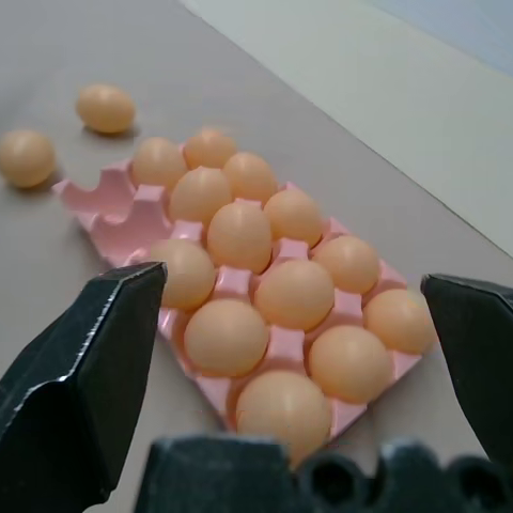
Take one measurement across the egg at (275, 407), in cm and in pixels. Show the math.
Real size ≈ 4.2 cm
Edge pixels: (244, 389), (327, 438)
Size in pixels = √((327 − 244)² + (438 − 389)²) = 96 px
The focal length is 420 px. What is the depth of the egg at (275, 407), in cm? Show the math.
Distance from the camera = focal length × real size / size in pixels = 420 × 4.2 / 96 = 18.4 cm
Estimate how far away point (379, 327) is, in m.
0.230
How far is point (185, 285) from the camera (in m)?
0.216
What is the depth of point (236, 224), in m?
0.245
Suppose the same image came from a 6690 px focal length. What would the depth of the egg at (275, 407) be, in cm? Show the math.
Distance from the camera = focal length × real size / size in pixels = 6690 × 4.2 / 96 = 292.7 cm
